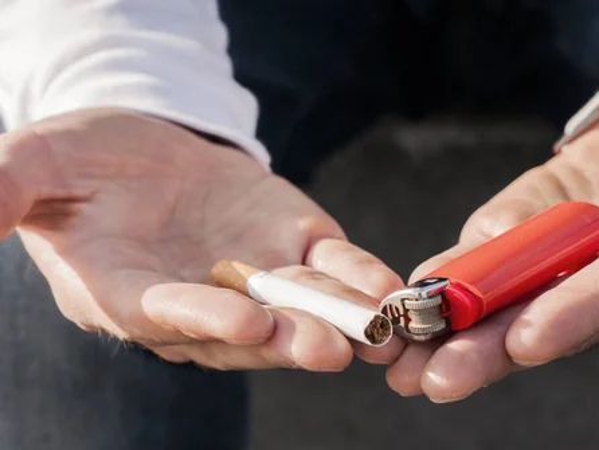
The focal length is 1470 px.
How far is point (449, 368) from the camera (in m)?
0.41
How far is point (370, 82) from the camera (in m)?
0.64
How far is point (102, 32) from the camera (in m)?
0.54
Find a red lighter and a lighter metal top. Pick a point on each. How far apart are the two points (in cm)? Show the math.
Red lighter: at (501, 272), depth ≈ 44.1 cm
Lighter metal top: at (419, 309), depth ≈ 42.6 cm
Difference in the image plane ≈ 2.7 cm
Depth difference = 44.1 − 42.6 = 1.5 cm
Distance = √(difference in the image plane² + depth difference²) = √(2.7² + 1.5²) = 3.1 cm
